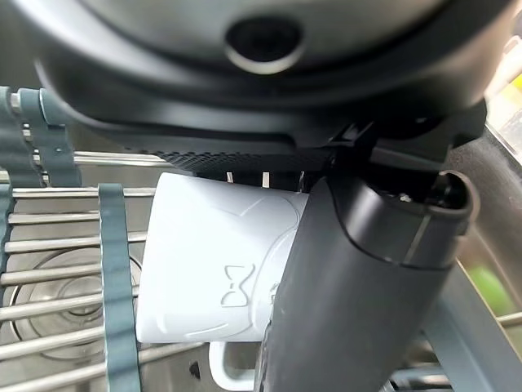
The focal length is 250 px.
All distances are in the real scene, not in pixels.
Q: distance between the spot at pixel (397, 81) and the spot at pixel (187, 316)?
around 0.096 m
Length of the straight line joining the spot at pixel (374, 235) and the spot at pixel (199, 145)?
around 0.052 m
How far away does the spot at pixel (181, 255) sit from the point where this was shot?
around 0.086 m
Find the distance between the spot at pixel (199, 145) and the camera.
around 0.065 m
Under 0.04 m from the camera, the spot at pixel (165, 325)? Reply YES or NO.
NO
